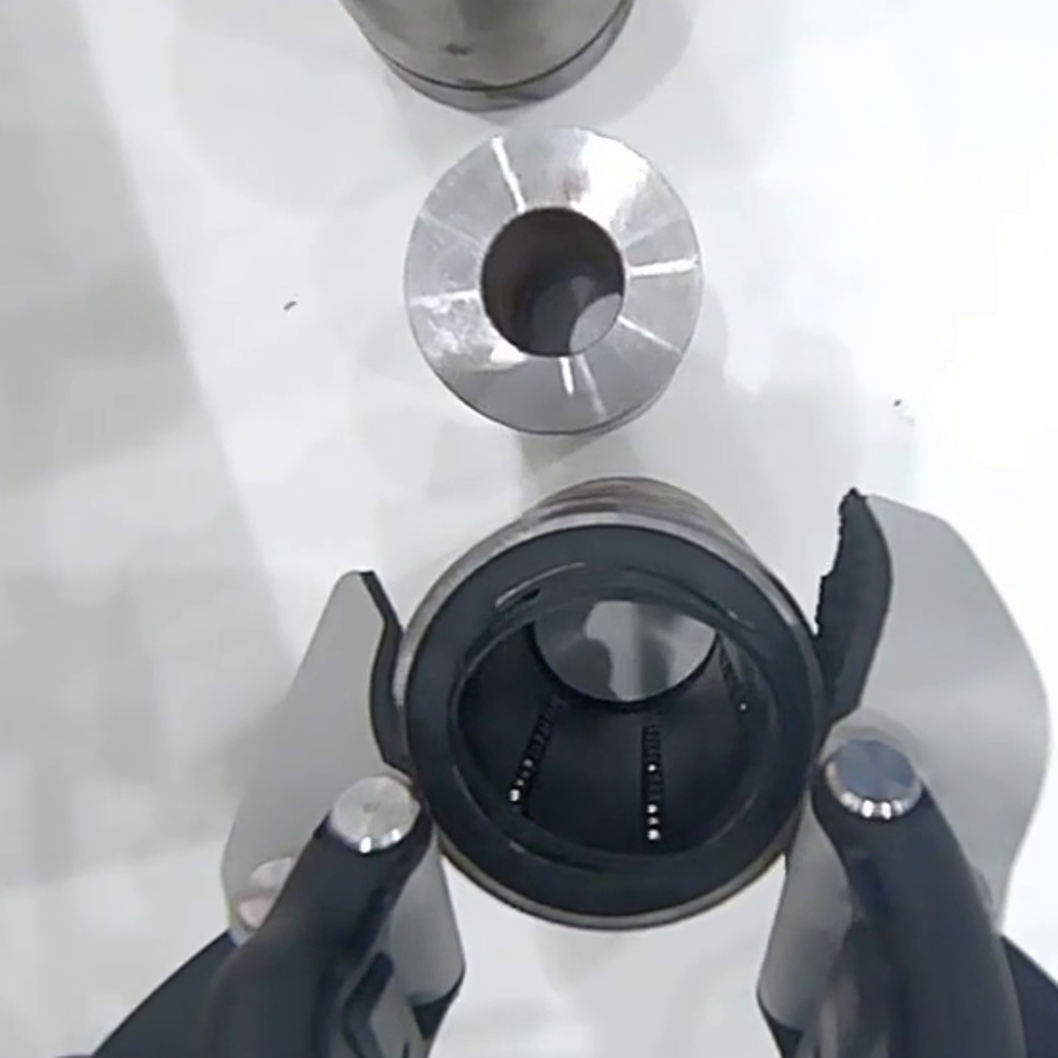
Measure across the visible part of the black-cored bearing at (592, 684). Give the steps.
True span ≈ 4.8 cm
Edge pixels: (493, 536), (732, 894)
Apparent span = √((732 - 493)² + (894 - 536)²) = 430 px
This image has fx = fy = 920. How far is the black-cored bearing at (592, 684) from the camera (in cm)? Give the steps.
Distance from the camera = focal length · true span / apparent span = 920 · 4.8 / 430 = 10.3 cm
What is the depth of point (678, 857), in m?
0.101
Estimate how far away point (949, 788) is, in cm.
8.8
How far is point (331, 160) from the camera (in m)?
0.161
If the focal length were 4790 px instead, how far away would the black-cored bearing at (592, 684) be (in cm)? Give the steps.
Distance from the camera = focal length · true span / apparent span = 4790 · 4.8 / 430 = 53.5 cm
